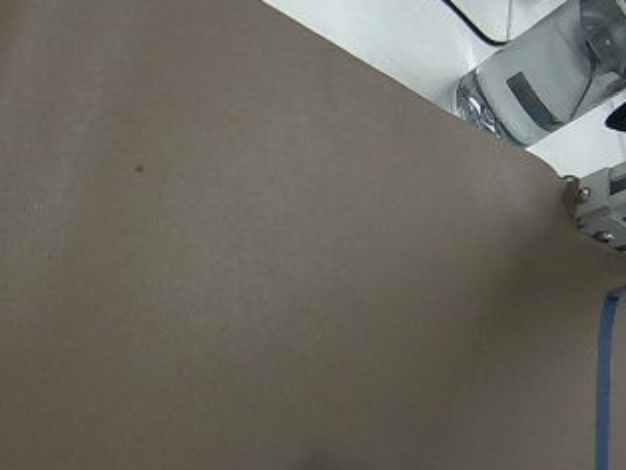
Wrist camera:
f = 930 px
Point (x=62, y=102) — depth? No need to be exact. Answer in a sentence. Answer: From the viewpoint of this photo, point (x=62, y=102) is 14 inches away.
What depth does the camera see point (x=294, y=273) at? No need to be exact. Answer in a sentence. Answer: The image puts point (x=294, y=273) at a depth of 16 inches.
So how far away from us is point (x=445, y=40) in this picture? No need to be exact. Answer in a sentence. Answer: Point (x=445, y=40) has a depth from the camera of 27 inches.
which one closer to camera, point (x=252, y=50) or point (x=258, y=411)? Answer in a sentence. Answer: Point (x=252, y=50) and point (x=258, y=411) differ in depth, and the closer of them is point (x=258, y=411).
